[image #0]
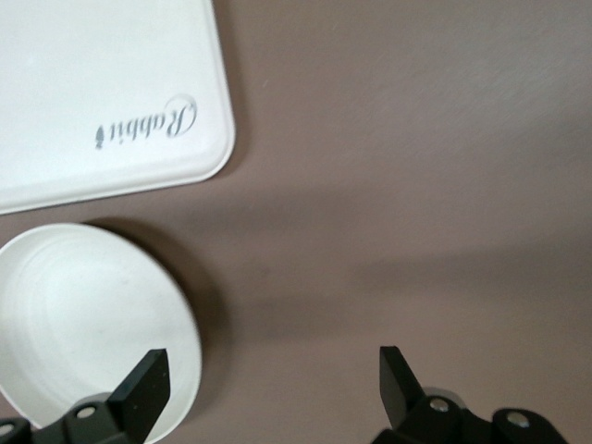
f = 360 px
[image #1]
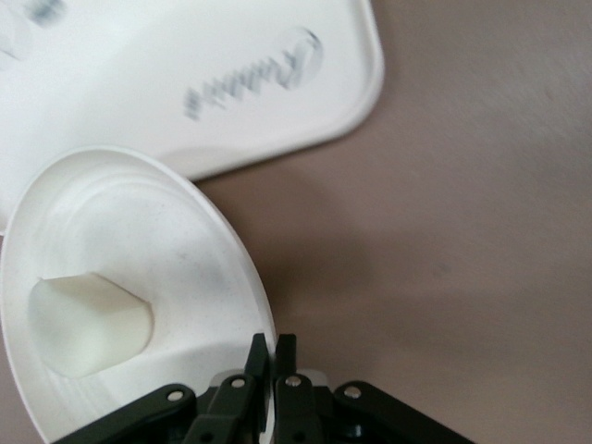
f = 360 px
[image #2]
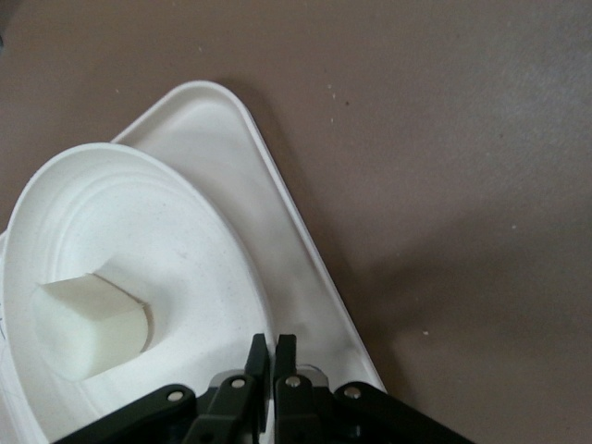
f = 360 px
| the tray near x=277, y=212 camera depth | 18 cm |
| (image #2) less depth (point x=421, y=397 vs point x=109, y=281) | point x=421, y=397 |
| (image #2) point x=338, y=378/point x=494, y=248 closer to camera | point x=494, y=248 |
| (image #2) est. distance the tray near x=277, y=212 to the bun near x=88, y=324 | 10 cm |
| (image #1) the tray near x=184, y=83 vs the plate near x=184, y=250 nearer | the plate |
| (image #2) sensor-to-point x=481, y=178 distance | 15 cm |
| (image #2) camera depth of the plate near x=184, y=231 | 17 cm |
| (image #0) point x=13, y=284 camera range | 31 cm |
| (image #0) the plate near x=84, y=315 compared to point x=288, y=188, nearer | point x=288, y=188 |
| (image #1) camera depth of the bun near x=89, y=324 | 18 cm |
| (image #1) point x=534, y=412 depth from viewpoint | 18 cm |
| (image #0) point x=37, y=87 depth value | 28 cm |
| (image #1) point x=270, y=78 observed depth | 20 cm |
